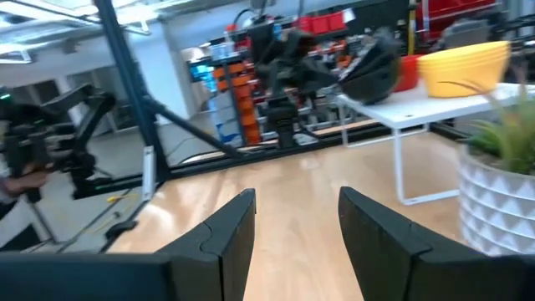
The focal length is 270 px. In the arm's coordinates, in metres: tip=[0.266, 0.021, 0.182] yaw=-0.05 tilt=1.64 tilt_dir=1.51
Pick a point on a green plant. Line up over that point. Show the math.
Green plant: pixel (504, 139)
Going straight down, the gripper lands: below the image
Error right in the image ≈ 0.180 m
Error up in the image ≈ 0.120 m
Image right, in the arm's axes = (cos(yaw), sin(yaw)) = (cos(-0.05), sin(-0.05)) = (0.999, -0.050)
Image up, in the arm's axes = (-sin(yaw), cos(yaw)) = (0.050, 0.999)
Move = error right × image right + error up × image up = 0.180 × (0.999, -0.050) + 0.120 × (0.050, 0.999) = (0.186, 0.111) m
New position = tip + move = (0.266, 0.021) + (0.186, 0.111) = (0.452, 0.132) m
Distance to move = √(0.186² + 0.111²) = 0.217 m
Lined up before moving (within 0.02 m)? 0.217 ≥ 0.02, so no
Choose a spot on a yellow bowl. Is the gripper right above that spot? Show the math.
Yellow bowl: pixel (483, 73)
Going straight down, the gripper lands: below the image
Error right in the image ≈ 0.304 m
Error up in the image ≈ 0.311 m
Image right, in the arm's axes = (cos(yaw), sin(yaw)) = (cos(-0.05), sin(-0.05)) = (0.999, -0.050)
Image up, in the arm's axes = (-sin(yaw), cos(yaw)) = (0.050, 0.999)
Move = error right × image right + error up × image up = 0.304 × (0.999, -0.050) + 0.311 × (0.050, 0.999) = (0.319, 0.295) m
New position = tip + move = (0.266, 0.021) + (0.319, 0.295) = (0.585, 0.316) m
Distance to move = √(0.319² + 0.295²) = 0.434 m
Lined up (within 0.02 m)? 0.434 ≥ 0.02, so no
